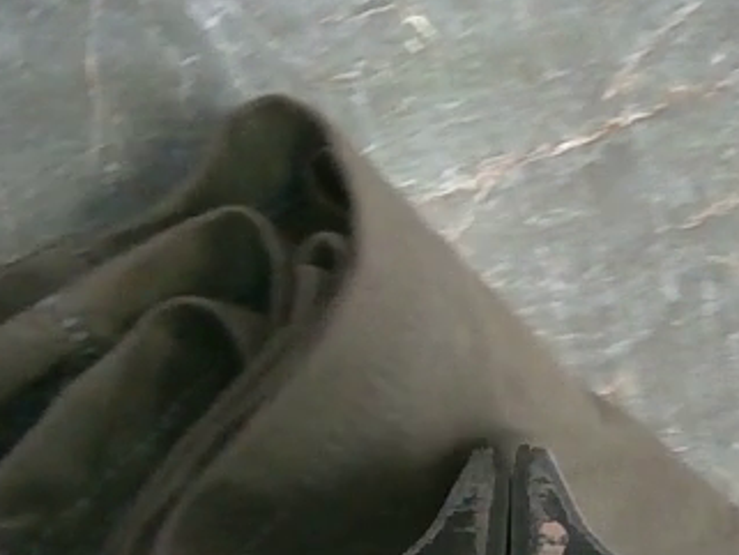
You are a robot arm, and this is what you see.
Estimate how far from the lens the surface at [153, 215] is. Use centimetres. A rough figure will do. 14 cm
Camera-to-surface at [394, 450] range? Use centimetres. A rough figure will do. 15 cm
Quick one: depth of the surface at [629, 335]? Use centimetres. A rough figure will do. 19 cm
Need depth of the surface at [654, 206] from the camera. Use centimetres. A rough figure will do. 20 cm
